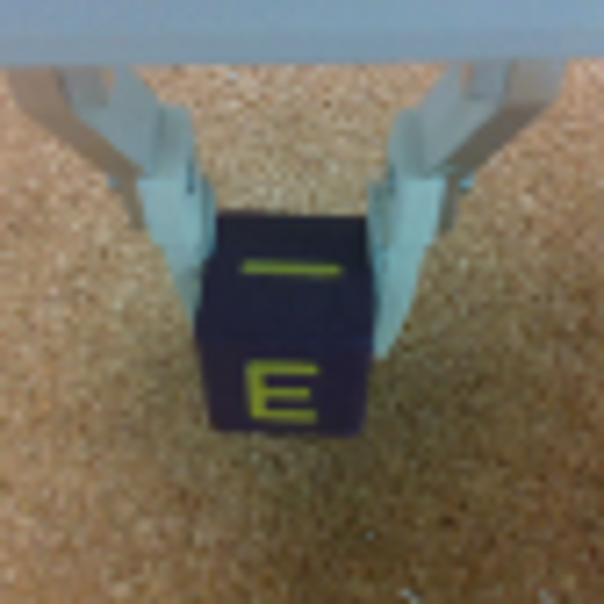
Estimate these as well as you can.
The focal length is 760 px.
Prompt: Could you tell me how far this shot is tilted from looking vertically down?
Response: Around 30°

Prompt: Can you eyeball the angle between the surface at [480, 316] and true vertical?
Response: Around 90°

